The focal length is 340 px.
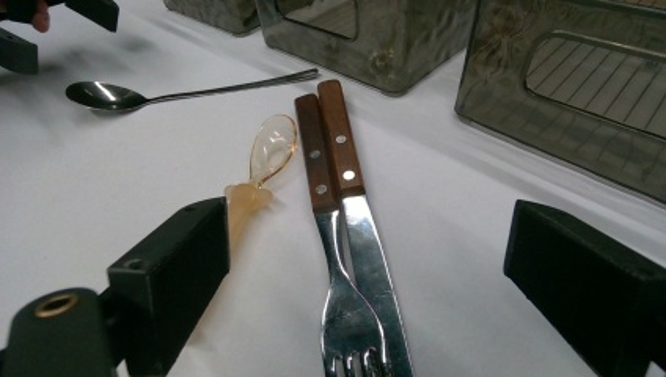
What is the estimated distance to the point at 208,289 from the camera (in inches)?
3.16

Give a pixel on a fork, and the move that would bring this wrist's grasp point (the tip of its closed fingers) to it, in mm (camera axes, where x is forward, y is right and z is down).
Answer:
(327, 236), offset (46, -11, 16)

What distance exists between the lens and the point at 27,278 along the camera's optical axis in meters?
0.163

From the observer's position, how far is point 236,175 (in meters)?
0.196

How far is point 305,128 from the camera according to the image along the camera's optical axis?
0.204m

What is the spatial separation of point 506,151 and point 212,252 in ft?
0.547

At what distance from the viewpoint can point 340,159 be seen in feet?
0.599

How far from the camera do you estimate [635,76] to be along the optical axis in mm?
141

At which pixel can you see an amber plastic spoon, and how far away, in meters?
(263, 161), 0.202 meters

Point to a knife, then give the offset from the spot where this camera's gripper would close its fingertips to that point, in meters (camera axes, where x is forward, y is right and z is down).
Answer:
(362, 236), offset (0.045, 0.005, 0.015)

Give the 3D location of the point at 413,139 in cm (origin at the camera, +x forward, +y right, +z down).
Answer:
(20.2, 4.8, -2.9)

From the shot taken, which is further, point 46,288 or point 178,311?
point 46,288

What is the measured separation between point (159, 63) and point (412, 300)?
29.8 cm

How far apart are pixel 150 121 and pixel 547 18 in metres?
0.245

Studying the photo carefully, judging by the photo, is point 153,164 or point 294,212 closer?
point 294,212

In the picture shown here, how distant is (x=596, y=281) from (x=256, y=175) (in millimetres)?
159

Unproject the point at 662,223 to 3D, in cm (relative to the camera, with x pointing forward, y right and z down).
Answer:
(14.8, 14.3, 1.5)

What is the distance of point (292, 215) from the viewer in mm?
172

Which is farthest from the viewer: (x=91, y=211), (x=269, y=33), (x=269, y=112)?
(x=269, y=33)

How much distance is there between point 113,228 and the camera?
17.9 cm
